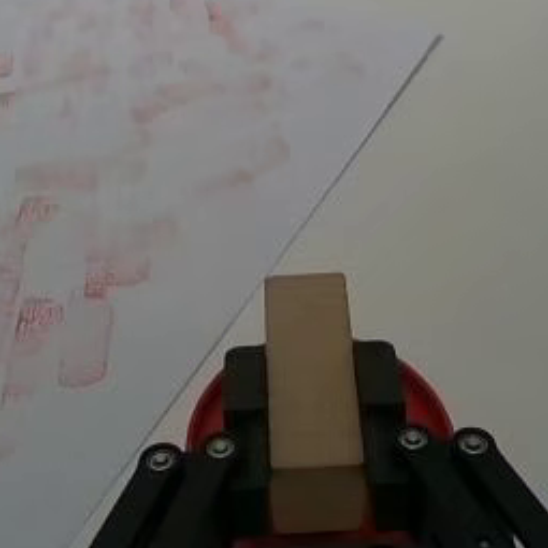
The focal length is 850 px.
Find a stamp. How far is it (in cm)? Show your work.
Pixel: (310, 390)
Edges: (313, 273), (320, 531)
Size in pixels = sqrt((320 - 313)**2 + (531 - 273)**2) = 258 px
True size ~ 4.8 cm
Distance from the camera = focal length * true size / size in pixels = 850 * 4.8 / 258 = 15.8 cm
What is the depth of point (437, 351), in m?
0.233
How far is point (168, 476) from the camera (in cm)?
13.9
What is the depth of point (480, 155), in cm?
29.7
